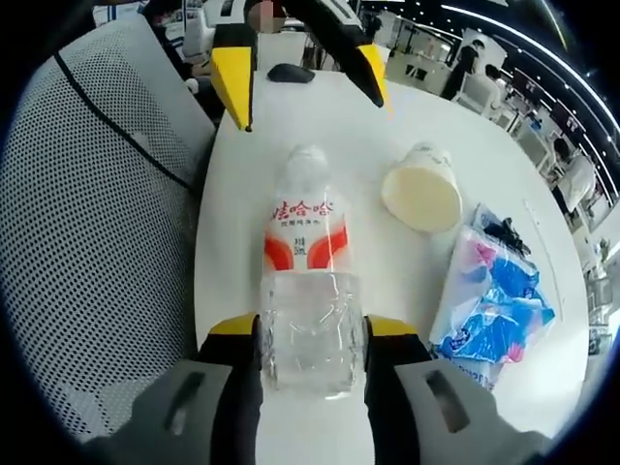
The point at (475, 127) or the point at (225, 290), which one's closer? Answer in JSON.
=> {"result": "point at (225, 290)"}
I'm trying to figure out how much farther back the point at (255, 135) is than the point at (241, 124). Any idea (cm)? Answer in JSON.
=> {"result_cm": 14.4}
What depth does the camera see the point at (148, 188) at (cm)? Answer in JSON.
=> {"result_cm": 12.7}
